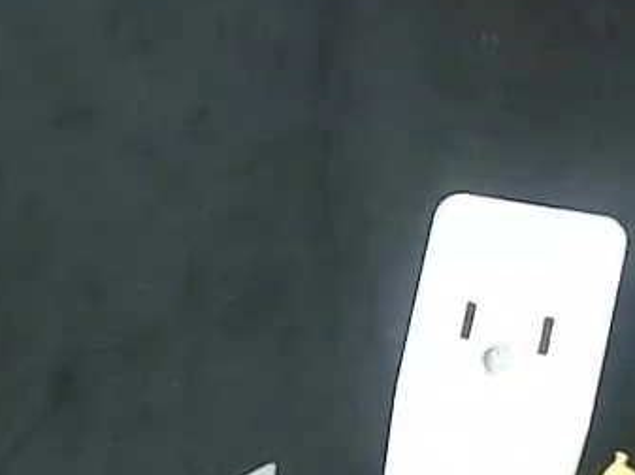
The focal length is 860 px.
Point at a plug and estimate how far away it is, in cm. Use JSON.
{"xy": [505, 347], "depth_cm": 13.0}
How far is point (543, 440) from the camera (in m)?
0.129
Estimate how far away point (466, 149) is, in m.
0.152
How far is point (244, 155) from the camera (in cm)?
16.0
